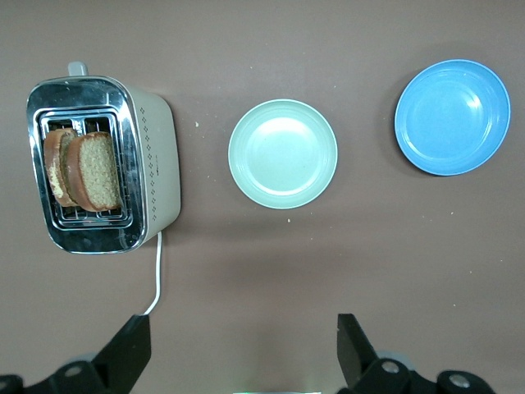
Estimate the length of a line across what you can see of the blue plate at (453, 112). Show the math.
Physical span ≈ 19.7 cm
Edges: (452, 60), (452, 175)
Apparent span = 175 - 60 = 115 px
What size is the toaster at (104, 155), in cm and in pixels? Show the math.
Physical span ≈ 24.4 cm
Edges: (94, 75), (117, 252)
Apparent span = √((117 - 94)² + (252 - 75)²) = 178 px
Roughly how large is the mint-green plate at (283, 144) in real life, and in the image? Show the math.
Physical span ≈ 19.8 cm
Edges: (282, 99), (282, 208)
Apparent span = 208 - 99 = 109 px
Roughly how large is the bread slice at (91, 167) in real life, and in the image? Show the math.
Physical span ≈ 10.2 cm
Edges: (87, 134), (97, 211)
Apparent span = √((97 - 87)² + (211 - 134)²) = 78 px
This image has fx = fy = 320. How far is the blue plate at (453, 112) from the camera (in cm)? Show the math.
Distance = focal length × physical span / apparent span = 320 × 19.7 / 115 = 54.8 cm
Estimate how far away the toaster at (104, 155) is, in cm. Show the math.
Distance = focal length × physical span / apparent span = 320 × 24.4 / 178 = 43.9 cm
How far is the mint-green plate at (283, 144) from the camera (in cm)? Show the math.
Distance = focal length × physical span / apparent span = 320 × 19.8 / 109 = 58.1 cm
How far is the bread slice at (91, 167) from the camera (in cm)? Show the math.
Distance = focal length × physical span / apparent span = 320 × 10.2 / 78 = 41.8 cm
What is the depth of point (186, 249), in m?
0.65
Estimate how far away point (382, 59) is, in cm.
56.1
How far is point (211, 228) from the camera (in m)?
0.64
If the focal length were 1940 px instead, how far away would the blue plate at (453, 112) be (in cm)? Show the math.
Distance = focal length × physical span / apparent span = 1940 × 19.7 / 115 = 332.3 cm
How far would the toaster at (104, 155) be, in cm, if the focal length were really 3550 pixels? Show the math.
Distance = focal length × physical span / apparent span = 3550 × 24.4 / 178 = 486.6 cm
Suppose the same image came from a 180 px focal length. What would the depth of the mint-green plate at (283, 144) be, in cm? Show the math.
Distance = focal length × physical span / apparent span = 180 × 19.8 / 109 = 32.7 cm
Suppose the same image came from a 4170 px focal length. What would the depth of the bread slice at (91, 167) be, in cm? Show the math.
Distance = focal length × physical span / apparent span = 4170 × 10.2 / 78 = 545.3 cm
